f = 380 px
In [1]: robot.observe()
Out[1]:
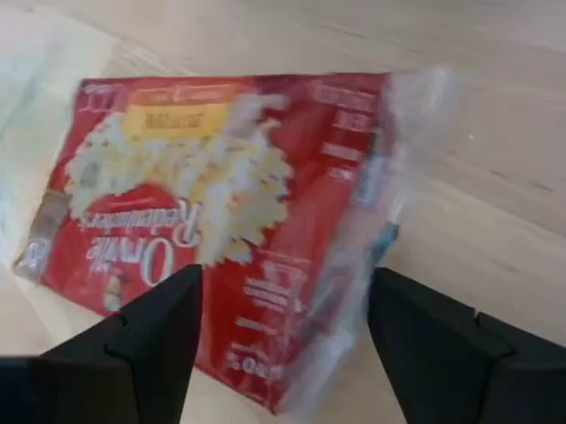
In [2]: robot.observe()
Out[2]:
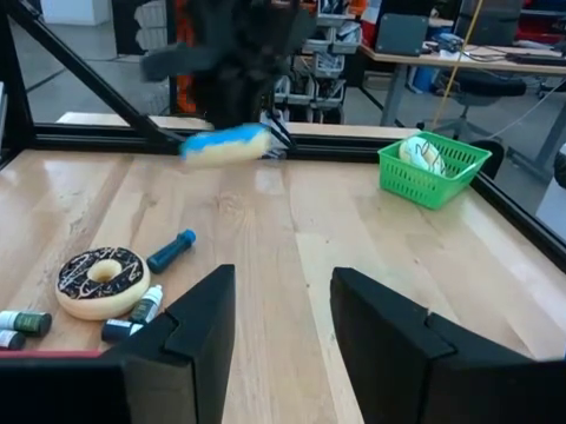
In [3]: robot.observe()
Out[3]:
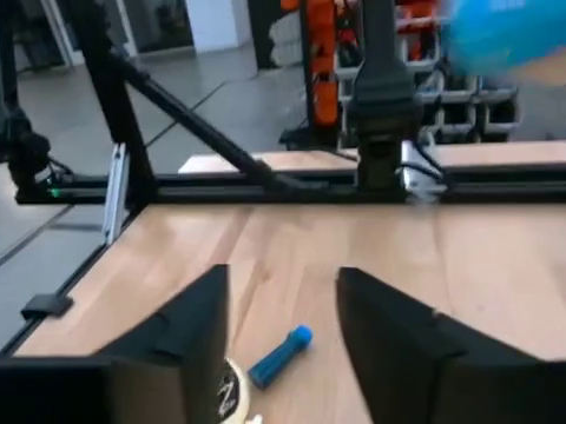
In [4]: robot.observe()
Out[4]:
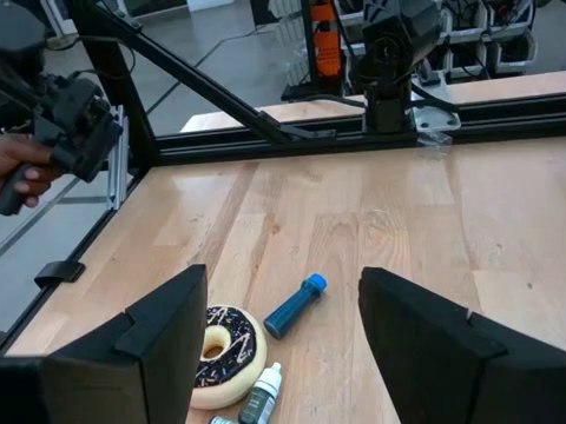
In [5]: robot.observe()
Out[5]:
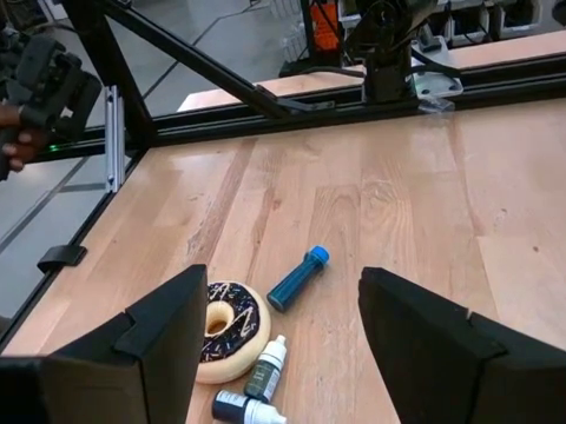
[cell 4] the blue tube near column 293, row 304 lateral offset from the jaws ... right: 2.9 centimetres
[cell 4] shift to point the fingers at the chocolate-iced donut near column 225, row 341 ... left: 2.5 centimetres; down: 13.5 centimetres
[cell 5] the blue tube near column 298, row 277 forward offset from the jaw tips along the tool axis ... 17.7 centimetres
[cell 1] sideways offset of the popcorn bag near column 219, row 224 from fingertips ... left: 1.9 centimetres
